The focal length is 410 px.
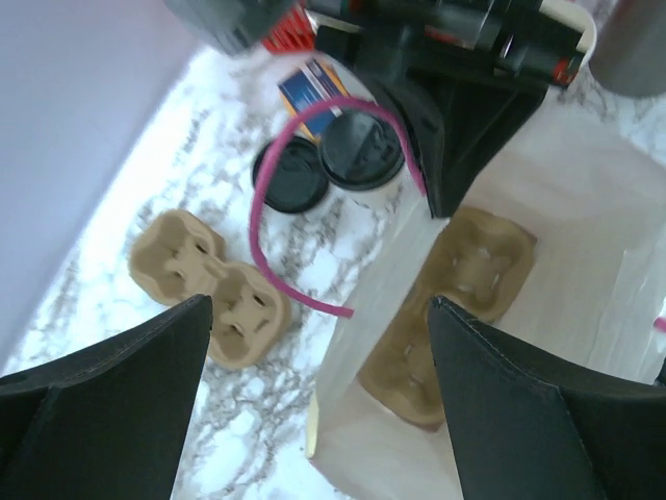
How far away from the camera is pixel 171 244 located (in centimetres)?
51.6

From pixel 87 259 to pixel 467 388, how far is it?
0.621 meters

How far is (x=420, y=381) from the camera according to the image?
1.281 ft

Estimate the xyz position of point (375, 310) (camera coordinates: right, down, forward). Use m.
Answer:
(0.023, 0.033, 0.239)

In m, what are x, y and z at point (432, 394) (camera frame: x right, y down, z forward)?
(0.091, 0.132, 0.384)

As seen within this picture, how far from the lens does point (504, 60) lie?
150 millimetres

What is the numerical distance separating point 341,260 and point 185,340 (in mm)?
380

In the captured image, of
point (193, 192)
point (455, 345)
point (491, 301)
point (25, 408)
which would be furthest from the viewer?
point (193, 192)

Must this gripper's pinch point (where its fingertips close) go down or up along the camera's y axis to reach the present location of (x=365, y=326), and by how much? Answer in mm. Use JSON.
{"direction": "down", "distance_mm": 23}

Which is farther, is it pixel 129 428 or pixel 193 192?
pixel 193 192

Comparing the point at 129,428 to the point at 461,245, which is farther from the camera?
the point at 461,245

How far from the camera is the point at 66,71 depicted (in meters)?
0.486

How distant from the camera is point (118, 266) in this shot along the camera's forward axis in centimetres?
57.1

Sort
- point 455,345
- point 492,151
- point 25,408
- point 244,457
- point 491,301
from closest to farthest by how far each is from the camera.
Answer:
1. point 25,408
2. point 455,345
3. point 492,151
4. point 491,301
5. point 244,457

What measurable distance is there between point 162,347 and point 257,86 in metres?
0.547

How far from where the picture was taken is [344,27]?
0.470 ft

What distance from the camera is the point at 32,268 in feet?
1.850

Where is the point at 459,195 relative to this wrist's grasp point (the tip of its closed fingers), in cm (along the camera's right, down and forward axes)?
(7.3, -5.1, 6.9)

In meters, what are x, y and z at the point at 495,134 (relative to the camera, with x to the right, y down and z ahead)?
(0.079, -0.059, 0.199)

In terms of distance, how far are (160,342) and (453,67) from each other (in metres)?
0.130

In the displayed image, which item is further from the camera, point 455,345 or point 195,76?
point 195,76

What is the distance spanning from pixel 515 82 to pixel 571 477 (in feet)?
0.489

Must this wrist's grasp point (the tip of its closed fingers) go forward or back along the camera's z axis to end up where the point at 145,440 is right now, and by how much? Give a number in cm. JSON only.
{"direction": "back", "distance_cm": 5.0}

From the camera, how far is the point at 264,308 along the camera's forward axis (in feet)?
1.591

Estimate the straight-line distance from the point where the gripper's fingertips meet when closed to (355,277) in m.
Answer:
0.345

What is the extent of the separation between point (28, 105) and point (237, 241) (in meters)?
0.284

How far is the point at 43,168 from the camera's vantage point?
51.4cm
